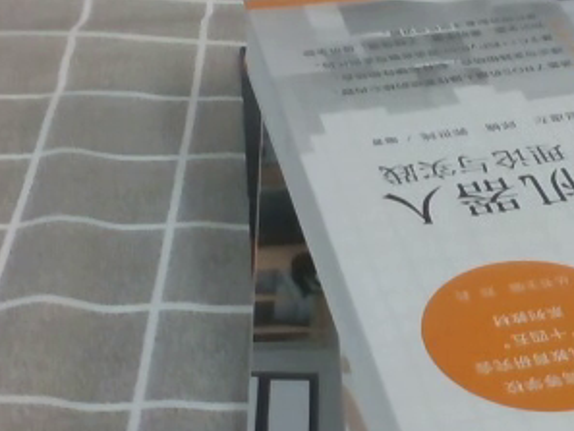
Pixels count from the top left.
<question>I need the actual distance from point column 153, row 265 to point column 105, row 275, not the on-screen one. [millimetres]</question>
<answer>15 millimeters</answer>
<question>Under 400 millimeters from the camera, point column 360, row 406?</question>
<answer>Yes</answer>
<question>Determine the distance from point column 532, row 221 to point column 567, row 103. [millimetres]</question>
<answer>59 millimeters</answer>
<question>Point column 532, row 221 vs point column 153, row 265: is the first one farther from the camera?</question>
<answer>No</answer>
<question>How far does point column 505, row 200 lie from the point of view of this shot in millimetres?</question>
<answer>286 millimeters</answer>
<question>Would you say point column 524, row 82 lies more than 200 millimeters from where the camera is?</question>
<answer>Yes</answer>
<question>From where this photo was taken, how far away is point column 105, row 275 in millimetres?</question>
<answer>361 millimeters</answer>
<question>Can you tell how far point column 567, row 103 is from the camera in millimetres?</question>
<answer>323 millimeters</answer>
